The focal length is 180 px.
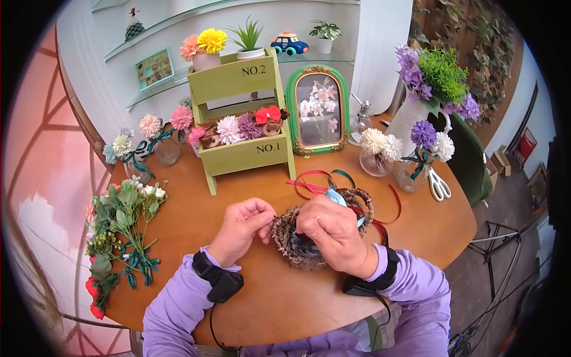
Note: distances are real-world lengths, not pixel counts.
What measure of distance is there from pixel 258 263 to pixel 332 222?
8.35 inches

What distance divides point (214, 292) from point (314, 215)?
0.657 ft

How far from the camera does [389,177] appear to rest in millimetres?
435

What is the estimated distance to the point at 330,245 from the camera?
205 millimetres

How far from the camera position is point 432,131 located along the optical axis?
11.10 inches

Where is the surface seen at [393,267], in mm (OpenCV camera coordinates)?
(168, 128, 220)

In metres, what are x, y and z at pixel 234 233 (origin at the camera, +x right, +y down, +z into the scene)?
(-0.074, 0.076, 0.262)

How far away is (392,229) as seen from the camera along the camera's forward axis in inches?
14.11

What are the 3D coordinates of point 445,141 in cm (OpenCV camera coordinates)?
(34.4, -8.8, 26.6)

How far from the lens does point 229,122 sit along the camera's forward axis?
1.126 ft

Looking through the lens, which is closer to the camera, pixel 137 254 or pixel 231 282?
pixel 231 282

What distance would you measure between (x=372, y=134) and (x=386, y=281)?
12.22 inches

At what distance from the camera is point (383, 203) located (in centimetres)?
40.4

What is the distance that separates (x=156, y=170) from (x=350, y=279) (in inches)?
24.94

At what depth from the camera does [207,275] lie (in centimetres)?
24.5

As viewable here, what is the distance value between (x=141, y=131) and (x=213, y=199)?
0.285m

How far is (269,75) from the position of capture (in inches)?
13.74

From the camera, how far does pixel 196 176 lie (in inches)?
19.14

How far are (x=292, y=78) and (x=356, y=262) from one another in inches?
16.08
